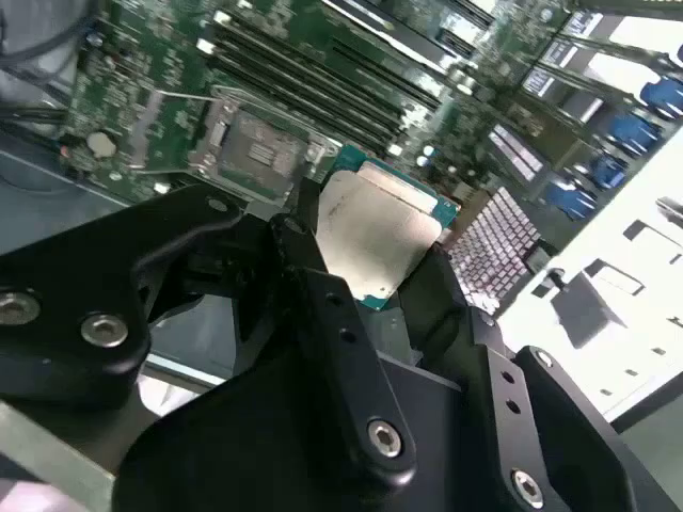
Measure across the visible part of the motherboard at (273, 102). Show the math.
Real size ≈ 32.3 cm
Opposite edges: (72, 102), (504, 102)
Size in the image = 504 - 72 = 432 px
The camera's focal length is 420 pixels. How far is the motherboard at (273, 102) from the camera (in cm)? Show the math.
Depth = focal length · real size / size in the image = 420 · 32.3 / 432 = 31.4 cm
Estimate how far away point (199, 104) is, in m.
0.32
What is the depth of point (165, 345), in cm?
26.5
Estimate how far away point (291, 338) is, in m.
0.09
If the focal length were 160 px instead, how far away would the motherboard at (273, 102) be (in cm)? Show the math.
Depth = focal length · real size / size in the image = 160 · 32.3 / 432 = 12.0 cm
